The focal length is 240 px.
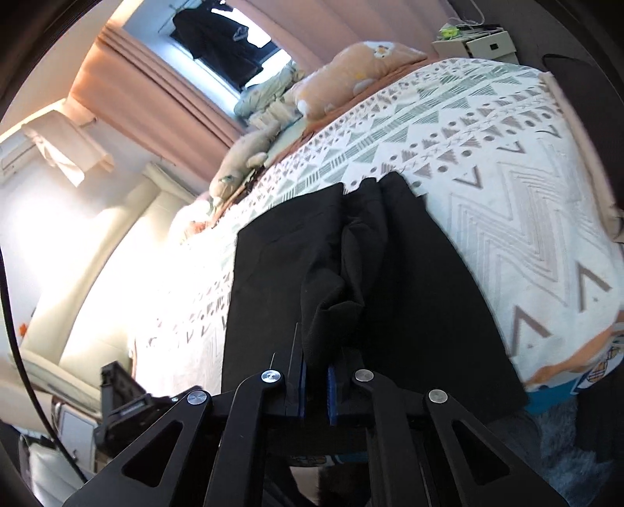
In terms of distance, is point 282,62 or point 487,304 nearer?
point 487,304

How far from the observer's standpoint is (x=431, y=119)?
38.1 centimetres

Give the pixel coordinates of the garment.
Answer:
(410, 293)

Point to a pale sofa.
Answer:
[98,273]

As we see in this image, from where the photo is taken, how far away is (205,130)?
1.394 metres

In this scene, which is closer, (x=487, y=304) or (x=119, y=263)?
(x=487, y=304)

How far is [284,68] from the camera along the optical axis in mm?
1351

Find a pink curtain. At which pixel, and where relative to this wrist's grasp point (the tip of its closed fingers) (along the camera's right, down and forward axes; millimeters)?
[156, 90], offset (-1128, -1308, 951)

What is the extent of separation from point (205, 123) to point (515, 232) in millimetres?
1814

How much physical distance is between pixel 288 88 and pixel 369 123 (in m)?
1.314

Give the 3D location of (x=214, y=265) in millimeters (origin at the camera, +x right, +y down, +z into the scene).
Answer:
(-325, -10, 741)

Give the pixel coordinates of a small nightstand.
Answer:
[476,43]

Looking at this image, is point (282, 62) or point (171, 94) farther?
point (282, 62)

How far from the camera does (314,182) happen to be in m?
0.573

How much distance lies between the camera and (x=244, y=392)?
0.070 m

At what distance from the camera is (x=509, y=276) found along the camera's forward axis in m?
0.159

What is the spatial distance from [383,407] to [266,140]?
4.976ft

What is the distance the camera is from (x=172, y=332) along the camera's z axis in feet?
2.263

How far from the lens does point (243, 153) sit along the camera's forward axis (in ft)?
4.066

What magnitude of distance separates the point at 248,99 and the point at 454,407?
78.82 inches

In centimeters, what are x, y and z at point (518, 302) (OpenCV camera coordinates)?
(16.6, 2.7, 14.3)
